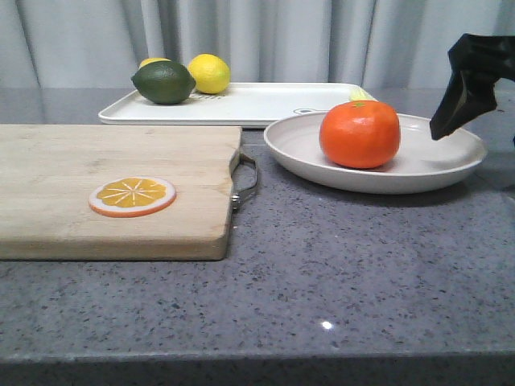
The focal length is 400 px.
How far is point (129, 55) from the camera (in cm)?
73.8
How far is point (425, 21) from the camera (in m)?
0.781
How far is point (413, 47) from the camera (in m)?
0.797
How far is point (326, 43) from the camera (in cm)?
73.2
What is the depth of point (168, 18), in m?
0.812
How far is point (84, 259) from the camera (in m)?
0.234
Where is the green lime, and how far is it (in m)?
(161, 82), 0.574 m
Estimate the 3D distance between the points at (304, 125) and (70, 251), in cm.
29.2
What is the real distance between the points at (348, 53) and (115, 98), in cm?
45.0
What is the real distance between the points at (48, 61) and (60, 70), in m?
0.026
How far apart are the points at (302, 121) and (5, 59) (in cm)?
60.3
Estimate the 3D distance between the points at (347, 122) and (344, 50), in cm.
47.8
